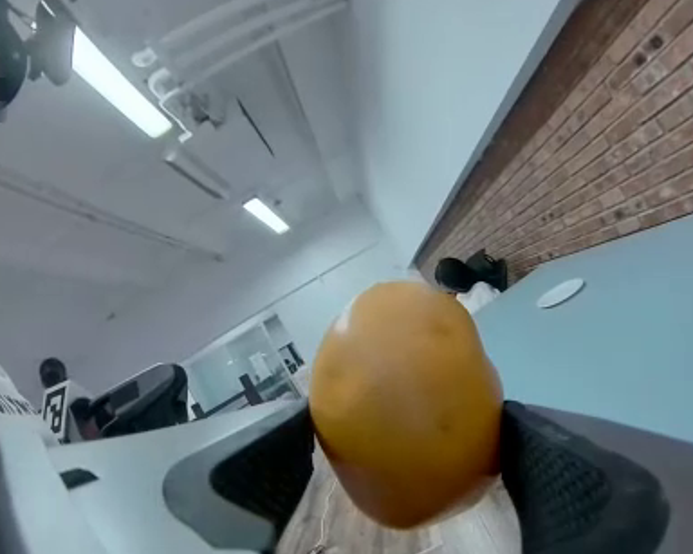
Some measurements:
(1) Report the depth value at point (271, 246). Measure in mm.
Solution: 5190 mm or so.
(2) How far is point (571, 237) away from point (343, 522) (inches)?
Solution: ~82.8 in
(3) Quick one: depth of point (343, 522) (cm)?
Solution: 142.5 cm from the camera.
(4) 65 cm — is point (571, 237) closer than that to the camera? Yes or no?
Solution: no
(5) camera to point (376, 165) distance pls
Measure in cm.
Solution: 294.3 cm, roughly.
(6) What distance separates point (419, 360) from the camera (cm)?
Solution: About 9.0 cm from the camera.
